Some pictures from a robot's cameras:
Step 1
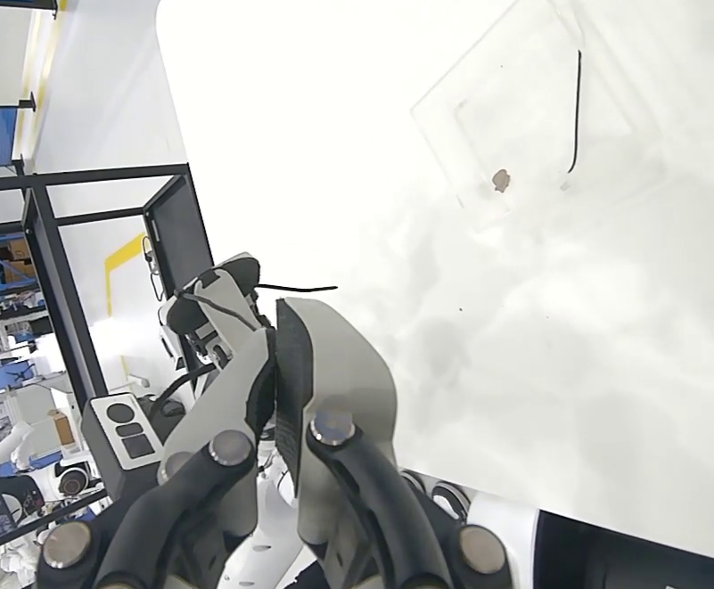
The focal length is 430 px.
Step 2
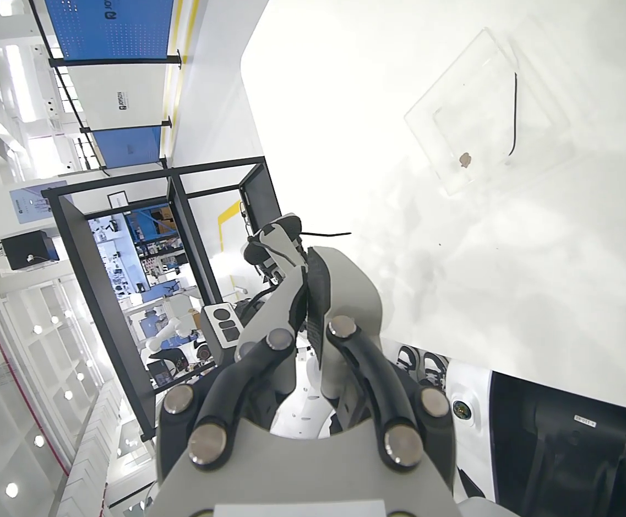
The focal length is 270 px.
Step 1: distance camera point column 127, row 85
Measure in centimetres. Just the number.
211.7
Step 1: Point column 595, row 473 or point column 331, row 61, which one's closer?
point column 595, row 473
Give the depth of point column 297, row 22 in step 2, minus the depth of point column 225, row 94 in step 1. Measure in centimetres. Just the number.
-11.4
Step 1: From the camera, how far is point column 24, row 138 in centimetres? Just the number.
375.5
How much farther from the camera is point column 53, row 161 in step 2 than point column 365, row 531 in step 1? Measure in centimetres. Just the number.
384.9
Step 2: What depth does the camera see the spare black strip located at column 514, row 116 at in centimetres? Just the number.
21.2
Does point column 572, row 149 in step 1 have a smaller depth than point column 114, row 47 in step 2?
yep
